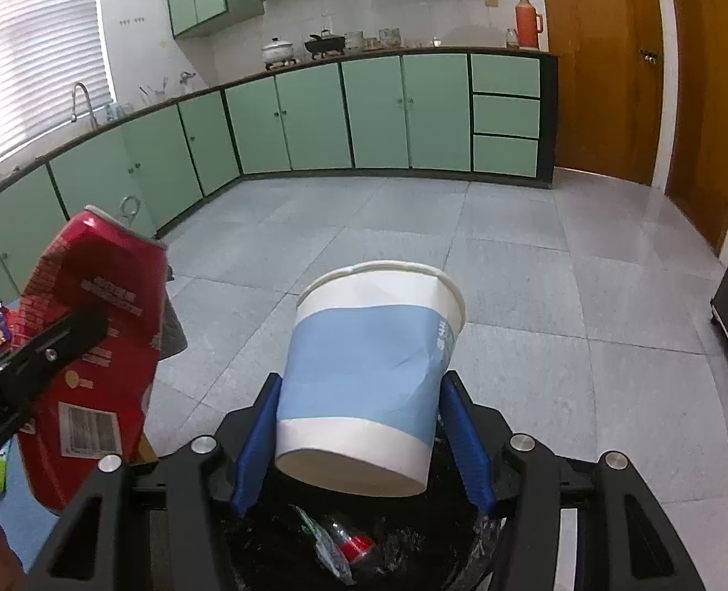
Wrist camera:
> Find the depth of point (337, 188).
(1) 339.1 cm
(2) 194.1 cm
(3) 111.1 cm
2
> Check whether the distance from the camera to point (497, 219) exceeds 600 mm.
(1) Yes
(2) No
1
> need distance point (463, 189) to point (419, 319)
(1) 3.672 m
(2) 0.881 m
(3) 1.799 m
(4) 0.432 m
3
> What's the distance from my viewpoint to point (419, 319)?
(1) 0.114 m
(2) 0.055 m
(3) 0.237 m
1
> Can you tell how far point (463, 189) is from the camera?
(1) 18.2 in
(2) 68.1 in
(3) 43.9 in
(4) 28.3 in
2
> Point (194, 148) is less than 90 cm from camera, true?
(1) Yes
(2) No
2
